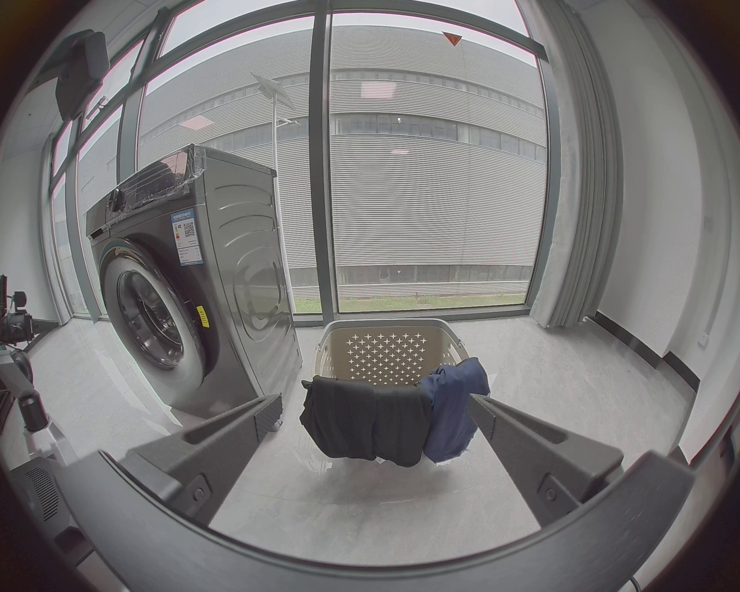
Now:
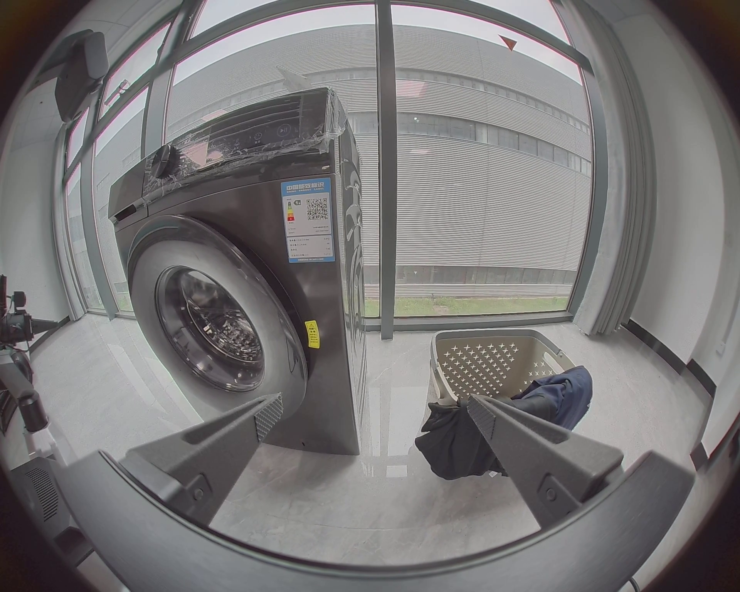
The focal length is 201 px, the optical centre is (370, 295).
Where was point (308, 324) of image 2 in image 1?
[198, 309]
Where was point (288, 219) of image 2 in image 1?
[176, 237]
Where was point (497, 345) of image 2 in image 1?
[400, 335]
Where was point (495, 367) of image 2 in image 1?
[405, 357]
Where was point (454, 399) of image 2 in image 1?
[313, 376]
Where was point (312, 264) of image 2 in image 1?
[192, 266]
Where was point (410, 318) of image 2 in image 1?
[355, 313]
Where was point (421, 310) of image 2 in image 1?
[365, 306]
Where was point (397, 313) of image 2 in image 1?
[342, 309]
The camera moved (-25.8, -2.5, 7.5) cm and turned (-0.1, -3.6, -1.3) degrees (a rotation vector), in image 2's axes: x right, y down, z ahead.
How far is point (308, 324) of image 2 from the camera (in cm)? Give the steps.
In image 1: (198, 309)
Lens distortion: too large to triangulate
Depth ≈ 31.1 cm
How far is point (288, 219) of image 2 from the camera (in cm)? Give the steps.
In image 1: (176, 237)
Lens distortion: too large to triangulate
Depth ≈ 24.5 cm
